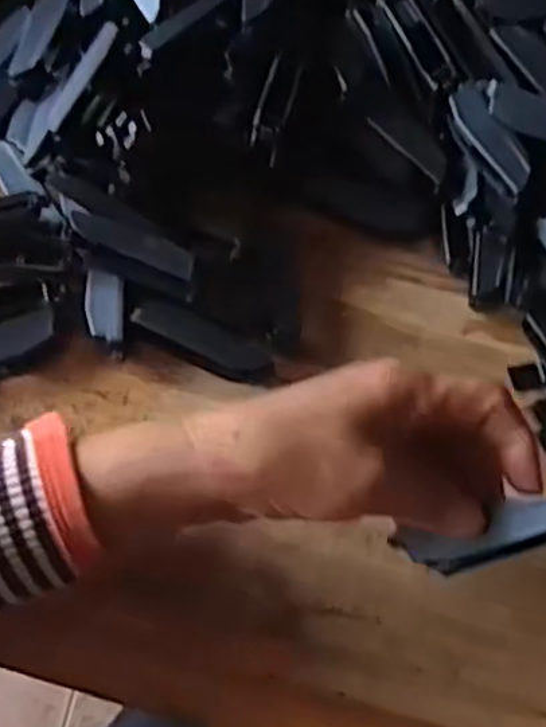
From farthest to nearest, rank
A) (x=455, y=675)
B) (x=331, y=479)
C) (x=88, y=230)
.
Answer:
(x=88, y=230), (x=455, y=675), (x=331, y=479)

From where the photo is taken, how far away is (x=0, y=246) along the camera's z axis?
0.384 meters

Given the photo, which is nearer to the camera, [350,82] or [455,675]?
[455,675]

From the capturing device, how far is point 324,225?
40.7 centimetres

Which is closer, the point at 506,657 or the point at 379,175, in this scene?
the point at 506,657

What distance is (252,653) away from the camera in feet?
1.083

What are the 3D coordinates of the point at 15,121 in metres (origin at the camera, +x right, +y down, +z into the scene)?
(-0.136, -0.127, 0.410)

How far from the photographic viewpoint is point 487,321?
0.400 m

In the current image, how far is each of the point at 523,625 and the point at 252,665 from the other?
0.121 m

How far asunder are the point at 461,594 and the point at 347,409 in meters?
0.130

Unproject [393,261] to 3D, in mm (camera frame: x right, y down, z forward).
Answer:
(63, -53, 408)

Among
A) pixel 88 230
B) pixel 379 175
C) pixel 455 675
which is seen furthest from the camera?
pixel 379 175

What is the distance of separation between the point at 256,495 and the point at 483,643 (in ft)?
0.468

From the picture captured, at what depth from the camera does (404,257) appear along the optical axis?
1.341ft

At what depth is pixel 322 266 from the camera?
40.3cm

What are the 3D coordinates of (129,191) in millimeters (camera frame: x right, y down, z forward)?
(-68, -81, 369)

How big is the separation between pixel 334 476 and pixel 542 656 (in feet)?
0.491

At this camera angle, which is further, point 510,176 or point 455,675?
point 510,176

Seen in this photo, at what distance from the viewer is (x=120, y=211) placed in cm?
39.5

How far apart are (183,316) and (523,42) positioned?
0.223 m

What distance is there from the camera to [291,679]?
0.328m

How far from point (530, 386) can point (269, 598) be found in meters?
0.166

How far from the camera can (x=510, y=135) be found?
38.3 cm
